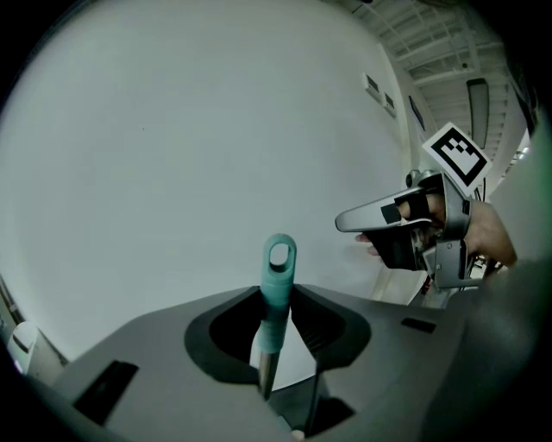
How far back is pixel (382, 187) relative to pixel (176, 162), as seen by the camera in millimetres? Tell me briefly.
Estimated 182 millimeters.

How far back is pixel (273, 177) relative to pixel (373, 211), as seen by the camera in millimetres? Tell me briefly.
Estimated 88 millimeters.

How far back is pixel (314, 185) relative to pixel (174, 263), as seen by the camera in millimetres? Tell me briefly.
Estimated 70 millimeters.

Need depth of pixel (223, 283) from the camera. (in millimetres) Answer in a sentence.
It's 201 millimeters away.

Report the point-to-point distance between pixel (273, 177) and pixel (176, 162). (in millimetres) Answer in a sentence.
I get 151 millimeters.

